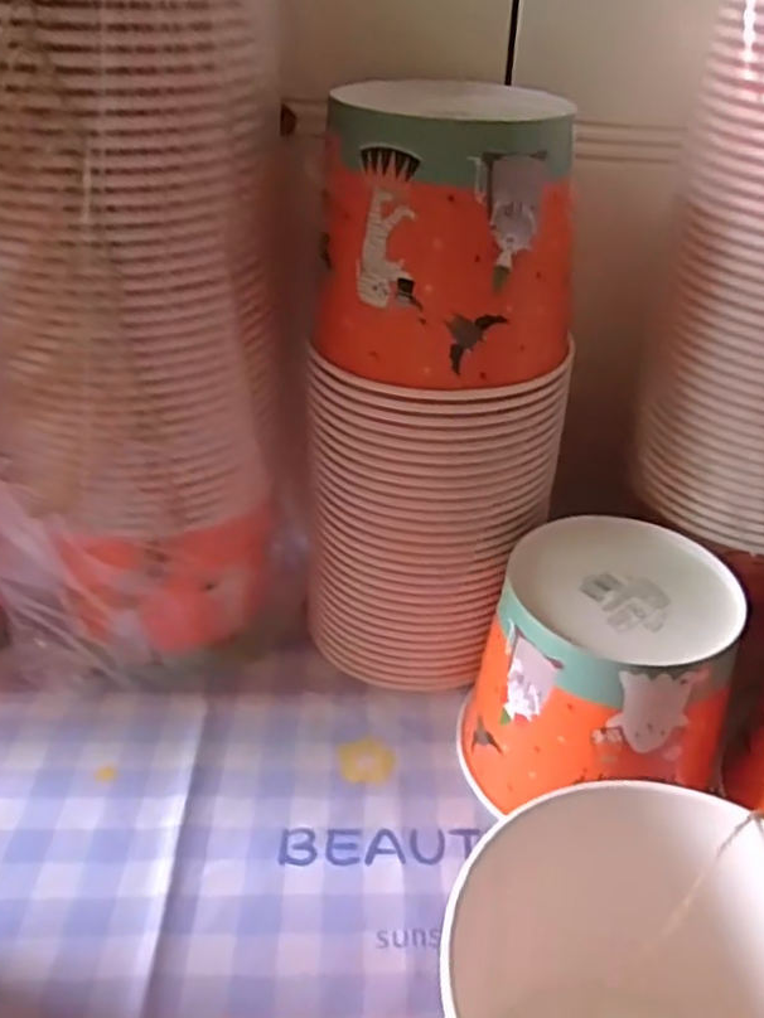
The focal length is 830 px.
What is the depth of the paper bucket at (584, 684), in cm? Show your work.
Endpoints: (601, 515), (601, 780)
Physical span ≈ 15.9 cm
Span in the image = 780 - 515 = 265 px
Distance from the camera = focal length * physical span / span in the image = 830 * 15.9 / 265 = 49.8 cm
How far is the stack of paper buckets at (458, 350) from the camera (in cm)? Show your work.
Endpoints: (445, 80), (433, 691)
Physical span ≈ 37.6 cm
Span in the image = sqrt((445 - 433)^2 + (691 - 80)^2) = 611 px
Distance from the camera = focal length * physical span / span in the image = 830 * 37.6 / 611 = 51.1 cm
